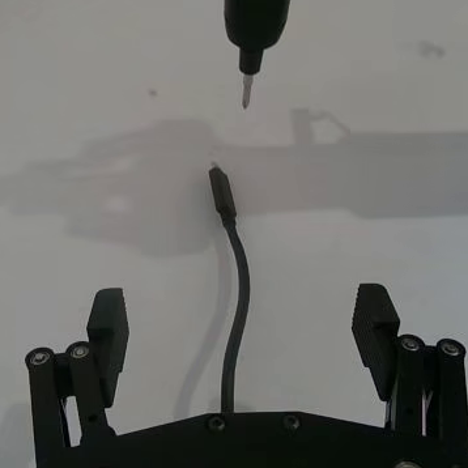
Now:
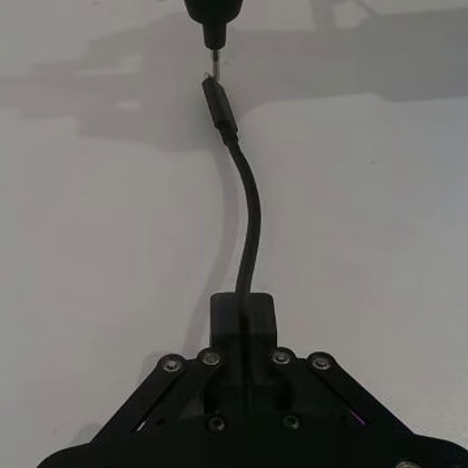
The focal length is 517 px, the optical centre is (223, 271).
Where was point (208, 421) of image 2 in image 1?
on the gripper
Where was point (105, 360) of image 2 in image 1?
hidden
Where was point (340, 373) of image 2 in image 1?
hidden
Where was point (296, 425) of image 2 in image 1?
on the gripper
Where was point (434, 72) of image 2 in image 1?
[396, 186]
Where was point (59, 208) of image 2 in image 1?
[67, 289]
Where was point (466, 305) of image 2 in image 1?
hidden
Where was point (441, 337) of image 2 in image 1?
hidden
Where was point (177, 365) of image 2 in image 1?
hidden
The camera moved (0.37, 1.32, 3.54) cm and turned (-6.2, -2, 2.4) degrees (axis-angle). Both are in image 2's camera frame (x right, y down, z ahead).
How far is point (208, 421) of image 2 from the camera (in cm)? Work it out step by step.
In image 1: it moves with the camera, so can't triangulate
Estimated depth: about 12.1 cm
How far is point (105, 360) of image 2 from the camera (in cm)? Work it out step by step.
In image 1: hidden, so can't triangulate
Estimated depth: about 20.6 cm
